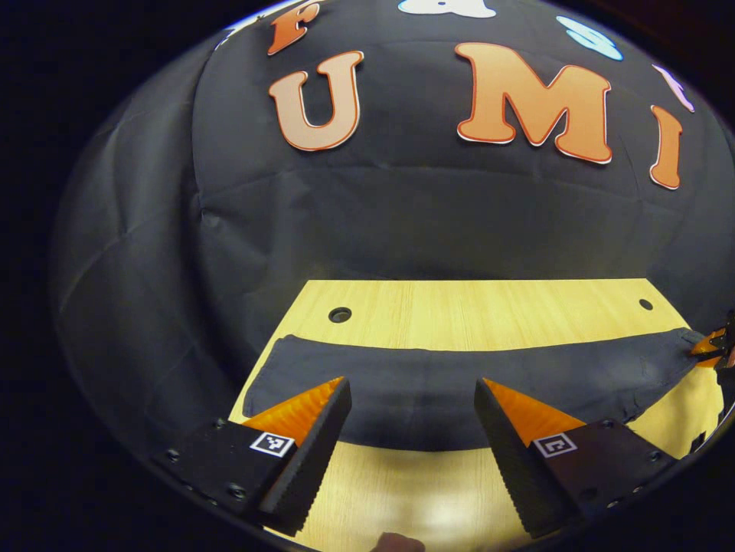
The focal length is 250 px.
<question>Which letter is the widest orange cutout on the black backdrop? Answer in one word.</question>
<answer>M</answer>
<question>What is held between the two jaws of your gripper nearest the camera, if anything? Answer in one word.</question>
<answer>Nothing</answer>
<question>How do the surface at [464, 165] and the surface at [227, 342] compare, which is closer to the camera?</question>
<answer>The surface at [464, 165] is closest.</answer>
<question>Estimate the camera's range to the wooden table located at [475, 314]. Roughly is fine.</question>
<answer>46 cm, roughly.</answer>
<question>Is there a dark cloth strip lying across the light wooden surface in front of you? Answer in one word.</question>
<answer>Yes</answer>
